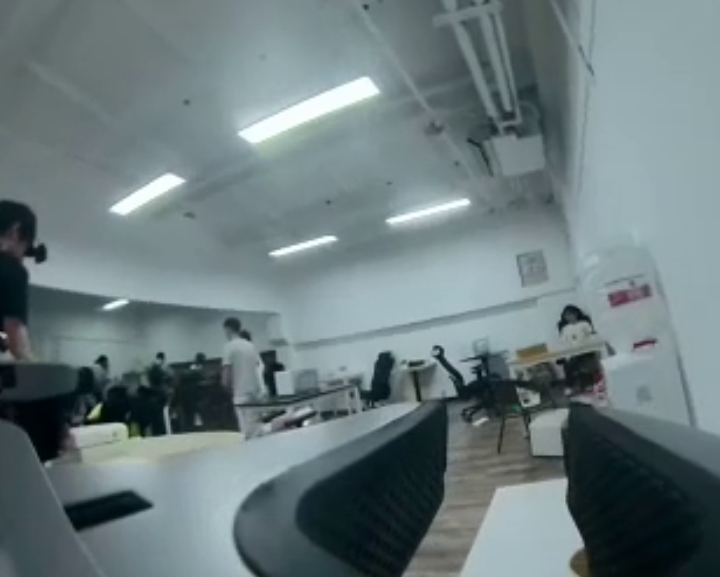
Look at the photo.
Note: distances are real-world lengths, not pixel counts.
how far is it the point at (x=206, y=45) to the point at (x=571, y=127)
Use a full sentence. The segment joining the point at (x=206, y=45) and the point at (x=571, y=127) has a length of 3.1 m.
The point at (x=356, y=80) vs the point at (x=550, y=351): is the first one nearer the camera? Yes.
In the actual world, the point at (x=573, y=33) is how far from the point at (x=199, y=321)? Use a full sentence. The distance from the point at (x=573, y=33) to the point at (x=199, y=321) is 7.0 m.
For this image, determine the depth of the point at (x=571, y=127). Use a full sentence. The camera depth at the point at (x=571, y=127) is 2.0 m.
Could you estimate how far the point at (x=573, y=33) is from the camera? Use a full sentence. The camera depth at the point at (x=573, y=33) is 1.2 m.
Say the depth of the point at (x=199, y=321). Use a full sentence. The distance from the camera to the point at (x=199, y=321) is 6.8 m.
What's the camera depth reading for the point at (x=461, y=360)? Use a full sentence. By my estimate, the point at (x=461, y=360) is 5.2 m from the camera.
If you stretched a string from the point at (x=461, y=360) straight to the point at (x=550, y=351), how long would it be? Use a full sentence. Measured point to point, the point at (x=461, y=360) and the point at (x=550, y=351) are 2.3 m apart.
